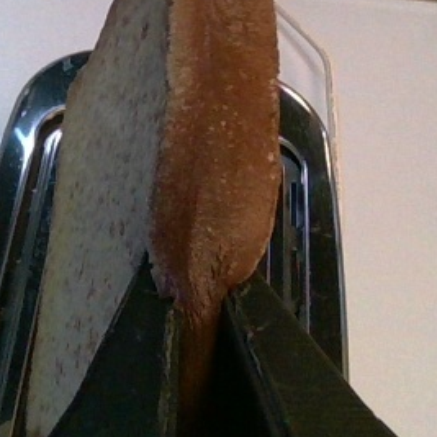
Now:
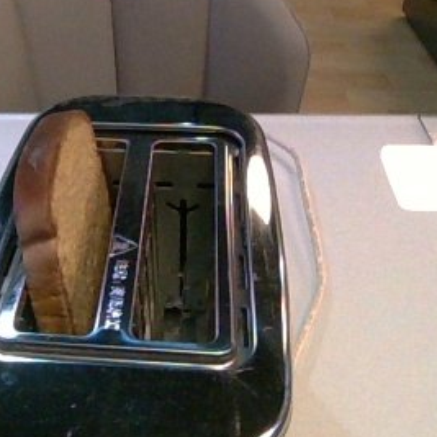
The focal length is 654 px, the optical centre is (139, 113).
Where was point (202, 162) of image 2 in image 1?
hidden
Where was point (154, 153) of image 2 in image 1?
hidden
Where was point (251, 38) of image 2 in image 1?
out of view
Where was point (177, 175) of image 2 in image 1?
hidden
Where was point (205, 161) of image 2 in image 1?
hidden
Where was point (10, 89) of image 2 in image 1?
out of view
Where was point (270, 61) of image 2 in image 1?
out of view
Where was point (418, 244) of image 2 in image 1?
out of view
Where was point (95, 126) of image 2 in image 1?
hidden
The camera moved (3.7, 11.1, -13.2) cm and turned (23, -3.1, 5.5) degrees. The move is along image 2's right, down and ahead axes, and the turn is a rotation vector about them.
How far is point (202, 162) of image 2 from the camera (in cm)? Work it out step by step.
Match in image 1: hidden, so can't triangulate
Estimated depth ≈ 38.8 cm
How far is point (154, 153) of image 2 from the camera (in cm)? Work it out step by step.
Match in image 1: hidden, so can't triangulate
Estimated depth ≈ 38.5 cm
